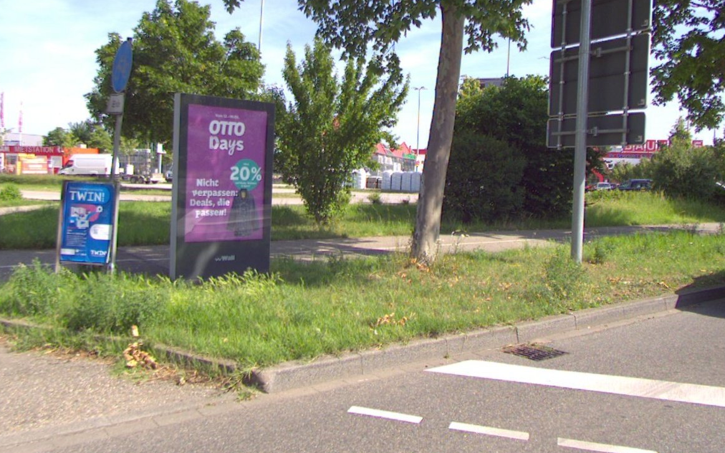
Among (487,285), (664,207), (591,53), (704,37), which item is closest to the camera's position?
(487,285)

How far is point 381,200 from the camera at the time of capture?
2485 centimetres

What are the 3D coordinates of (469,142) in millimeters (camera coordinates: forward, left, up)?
(20008, -3408, 2621)

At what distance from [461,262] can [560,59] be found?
4.22 meters

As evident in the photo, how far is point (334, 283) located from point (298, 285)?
0.51m

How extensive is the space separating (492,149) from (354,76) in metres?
5.44

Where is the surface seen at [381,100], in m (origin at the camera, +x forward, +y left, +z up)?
(16.17, -0.48, 3.20)

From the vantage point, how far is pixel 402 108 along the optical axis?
16.5 meters

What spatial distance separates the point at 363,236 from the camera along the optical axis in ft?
49.8

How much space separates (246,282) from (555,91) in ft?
23.8

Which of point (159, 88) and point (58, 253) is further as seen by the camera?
point (159, 88)

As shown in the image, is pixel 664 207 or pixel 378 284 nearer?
pixel 378 284

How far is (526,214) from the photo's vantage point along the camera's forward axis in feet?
66.9

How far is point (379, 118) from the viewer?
1517cm

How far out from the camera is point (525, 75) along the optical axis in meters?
23.1

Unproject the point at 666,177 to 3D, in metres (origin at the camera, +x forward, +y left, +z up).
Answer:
(30.72, -14.68, 2.32)

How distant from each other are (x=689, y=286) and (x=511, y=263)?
2.54 meters

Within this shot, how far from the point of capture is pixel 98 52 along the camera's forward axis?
68.3ft

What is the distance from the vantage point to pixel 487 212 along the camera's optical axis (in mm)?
19578

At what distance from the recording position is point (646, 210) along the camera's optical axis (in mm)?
24973

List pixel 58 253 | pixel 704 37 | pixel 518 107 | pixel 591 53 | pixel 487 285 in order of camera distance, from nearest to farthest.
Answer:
pixel 58 253
pixel 487 285
pixel 591 53
pixel 704 37
pixel 518 107

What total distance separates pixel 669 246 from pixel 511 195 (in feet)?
20.5

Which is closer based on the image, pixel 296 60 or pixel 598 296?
pixel 598 296
